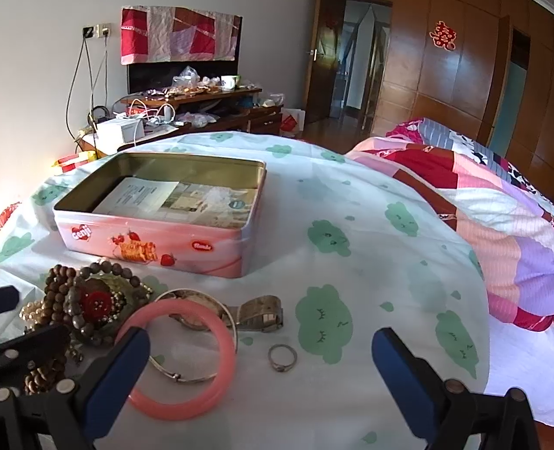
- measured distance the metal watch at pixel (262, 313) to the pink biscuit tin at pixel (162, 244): 3.9 inches
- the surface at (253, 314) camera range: 6.7 inches
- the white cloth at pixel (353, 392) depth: 5.5 inches
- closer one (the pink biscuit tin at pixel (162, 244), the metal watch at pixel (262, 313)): the metal watch
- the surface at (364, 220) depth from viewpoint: 12.4 inches
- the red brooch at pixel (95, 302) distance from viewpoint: 5.5 inches
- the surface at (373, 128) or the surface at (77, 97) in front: the surface at (77, 97)
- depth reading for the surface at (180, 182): 13.3 inches
